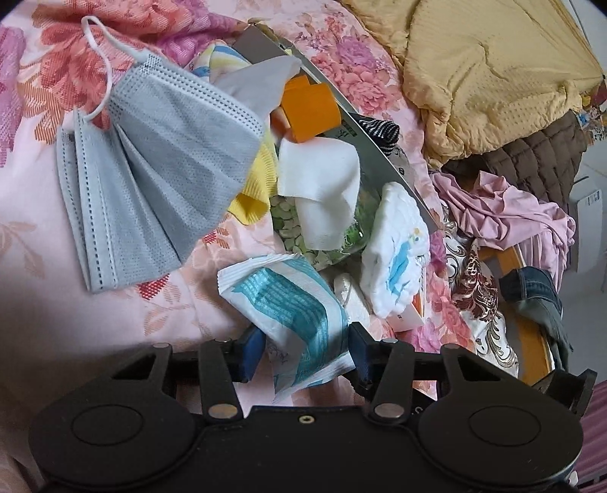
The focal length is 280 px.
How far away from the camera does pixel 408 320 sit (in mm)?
328

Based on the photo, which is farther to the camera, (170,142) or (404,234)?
(404,234)

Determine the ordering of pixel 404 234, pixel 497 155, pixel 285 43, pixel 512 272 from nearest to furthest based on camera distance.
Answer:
pixel 404 234
pixel 285 43
pixel 512 272
pixel 497 155

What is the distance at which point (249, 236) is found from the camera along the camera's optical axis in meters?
0.20

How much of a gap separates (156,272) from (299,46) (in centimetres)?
56.8

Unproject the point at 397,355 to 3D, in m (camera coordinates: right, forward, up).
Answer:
(0.031, 0.092, -0.033)

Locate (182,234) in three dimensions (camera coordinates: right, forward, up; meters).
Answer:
(-0.055, 0.116, 0.012)

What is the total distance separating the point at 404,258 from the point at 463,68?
96.3cm

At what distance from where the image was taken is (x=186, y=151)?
0.364 ft

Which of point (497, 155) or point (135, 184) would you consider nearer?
point (135, 184)

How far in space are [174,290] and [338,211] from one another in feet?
0.43

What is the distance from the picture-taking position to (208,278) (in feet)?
0.50

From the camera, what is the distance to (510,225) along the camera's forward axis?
604 mm

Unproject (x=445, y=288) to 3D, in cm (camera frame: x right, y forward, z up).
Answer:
(24.8, 46.7, -4.8)

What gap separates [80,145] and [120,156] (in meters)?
0.02

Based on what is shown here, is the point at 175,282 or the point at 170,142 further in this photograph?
the point at 175,282

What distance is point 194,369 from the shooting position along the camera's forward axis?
0.302 feet

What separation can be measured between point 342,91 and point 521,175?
2.123ft

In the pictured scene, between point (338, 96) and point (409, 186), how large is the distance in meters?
0.28

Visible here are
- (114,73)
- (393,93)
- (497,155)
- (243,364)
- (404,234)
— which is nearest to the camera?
(243,364)

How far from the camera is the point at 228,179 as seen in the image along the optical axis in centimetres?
12.3

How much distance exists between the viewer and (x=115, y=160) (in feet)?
0.33

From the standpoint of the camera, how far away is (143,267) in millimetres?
104
